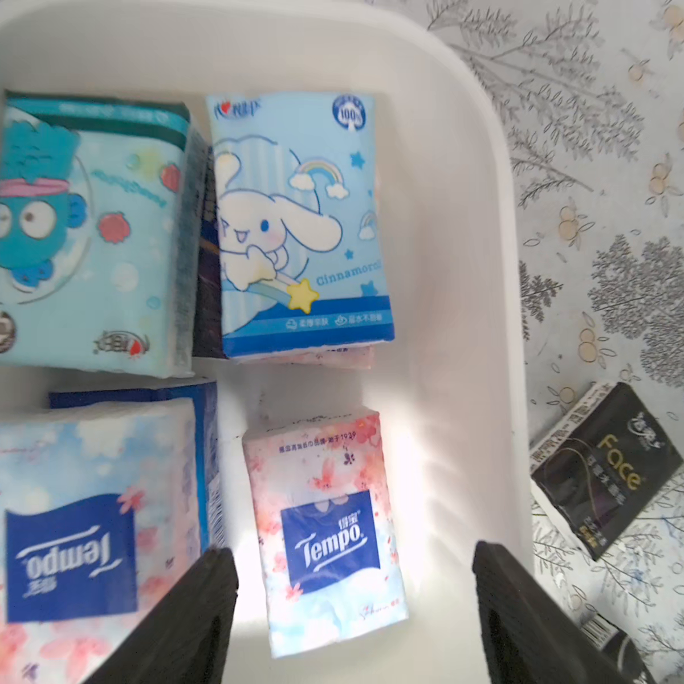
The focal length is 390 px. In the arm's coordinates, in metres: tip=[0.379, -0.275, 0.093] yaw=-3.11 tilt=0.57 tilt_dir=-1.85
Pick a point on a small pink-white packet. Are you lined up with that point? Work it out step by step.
Small pink-white packet: at (326, 533)
Going straight down, the gripper lands at: (324, 503)
Error right in the image ≈ 0.002 m
Error up in the image ≈ -0.010 m
Image right, in the arm's axes = (cos(yaw), sin(yaw)) = (cos(-3.11), sin(-3.11)) = (-1.000, -0.032)
Image up, in the arm's axes = (-sin(yaw), cos(yaw)) = (0.032, -1.000)
Move = error right × image right + error up × image up = 0.002 × (-1.000, -0.032) + (-0.010) × (0.032, -1.000) = (-0.002, 0.010) m
Goal = tip + move = (0.379, -0.275) + (-0.002, 0.010) = (0.377, -0.265) m
Length of the move = √((-0.002)² + 0.010²) = 0.010 m
Lined up (within 0.02 m)? 0.010 < 0.02, so yes
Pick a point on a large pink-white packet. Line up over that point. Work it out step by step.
Large pink-white packet: at (72, 533)
Going straight down, the gripper lands at: (324, 503)
Error right in the image ≈ -0.069 m
Error up in the image ≈ 0.005 m (measured in the arm's xy plane; from this camera angle, the point appears below the landing spot)
Image right, in the arm's axes = (cos(yaw), sin(yaw)) = (cos(-3.11), sin(-3.11)) = (-1.000, -0.032)
Image up, in the arm's axes = (-sin(yaw), cos(yaw)) = (0.032, -1.000)
Move = error right × image right + error up × image up = -0.069 × (-1.000, -0.032) + 0.005 × (0.032, -1.000) = (0.069, -0.003) m
Goal = tip + move = (0.379, -0.275) + (0.069, -0.003) = (0.448, -0.278) m
Length of the move = √(0.069² + (-0.003)²) = 0.069 m
Lined up already (within 0.02 m)? 0.069 ≥ 0.02, so no
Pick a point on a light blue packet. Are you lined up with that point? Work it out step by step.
Light blue packet: at (297, 224)
Going straight down, the gripper lands at: (324, 503)
Error right in the image ≈ -0.011 m
Error up in the image ≈ 0.083 m
Image right, in the arm's axes = (cos(yaw), sin(yaw)) = (cos(-3.11), sin(-3.11)) = (-1.000, -0.032)
Image up, in the arm's axes = (-sin(yaw), cos(yaw)) = (0.032, -1.000)
Move = error right × image right + error up × image up = -0.011 × (-1.000, -0.032) + 0.083 × (0.032, -1.000) = (0.014, -0.083) m
Goal = tip + move = (0.379, -0.275) + (0.014, -0.083) = (0.393, -0.358) m
Length of the move = √(0.014² + (-0.083)²) = 0.084 m
Lined up (within 0.02 m)? 0.084 ≥ 0.02, so no
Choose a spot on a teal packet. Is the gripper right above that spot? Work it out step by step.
Teal packet: at (78, 236)
Going straight down, the gripper lands at: (324, 503)
Error right in the image ≈ -0.069 m
Error up in the image ≈ 0.078 m
Image right, in the arm's axes = (cos(yaw), sin(yaw)) = (cos(-3.11), sin(-3.11)) = (-1.000, -0.032)
Image up, in the arm's axes = (-sin(yaw), cos(yaw)) = (0.032, -1.000)
Move = error right × image right + error up × image up = -0.069 × (-1.000, -0.032) + 0.078 × (0.032, -1.000) = (0.071, -0.076) m
Goal = tip + move = (0.379, -0.275) + (0.071, -0.076) = (0.450, -0.351) m
Length of the move = √(0.071² + (-0.076)²) = 0.104 m
Lined up (within 0.02 m)? 0.104 ≥ 0.02, so no
